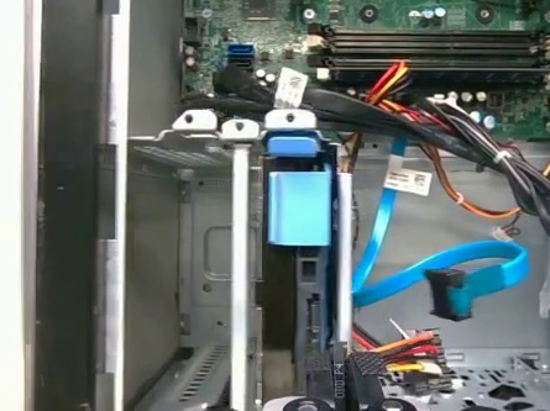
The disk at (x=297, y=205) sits 17.3 cm from the camera.
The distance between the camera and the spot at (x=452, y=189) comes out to 29.5 cm.
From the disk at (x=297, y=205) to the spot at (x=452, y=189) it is 15.9 cm.
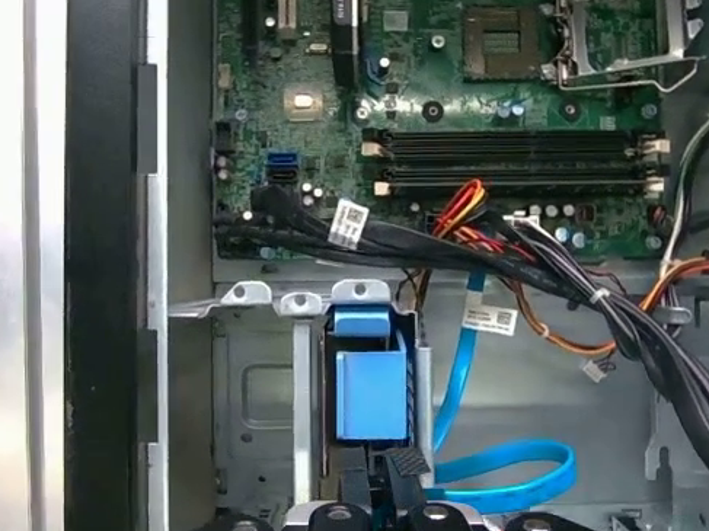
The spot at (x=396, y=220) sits 31.3 cm from the camera.
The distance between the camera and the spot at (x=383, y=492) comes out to 14.4 cm.
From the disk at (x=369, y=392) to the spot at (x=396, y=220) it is 15.5 cm.
